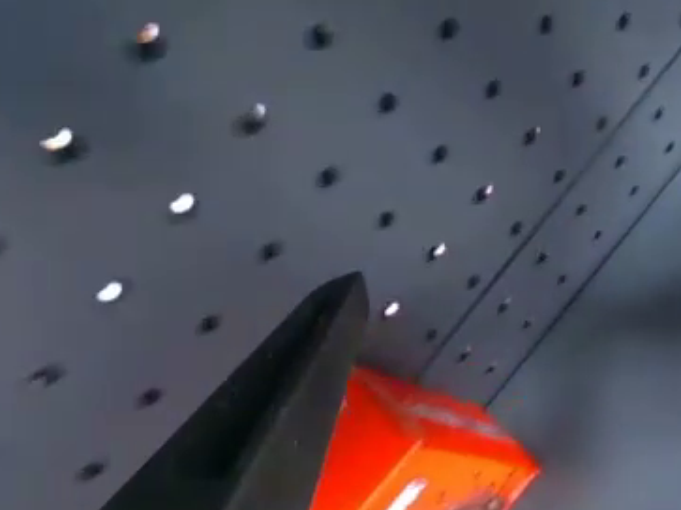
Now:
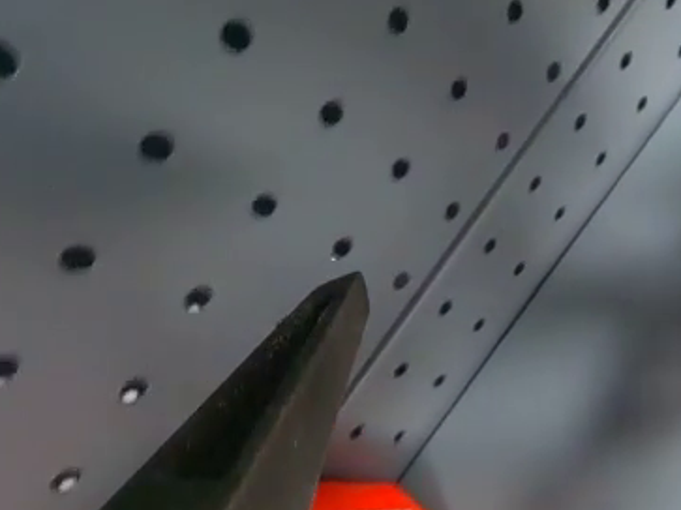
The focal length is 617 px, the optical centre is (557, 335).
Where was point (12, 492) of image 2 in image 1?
[248, 353]
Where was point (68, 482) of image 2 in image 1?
hidden
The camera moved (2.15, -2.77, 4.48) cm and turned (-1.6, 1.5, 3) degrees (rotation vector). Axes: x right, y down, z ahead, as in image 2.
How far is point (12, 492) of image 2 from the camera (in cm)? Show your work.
Match in image 1: (248, 353)
Lens distortion: too large to triangulate
Depth by eye: about 12.6 cm
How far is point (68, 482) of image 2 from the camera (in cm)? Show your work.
Match in image 1: hidden, so can't triangulate
Depth by eye: about 13.5 cm
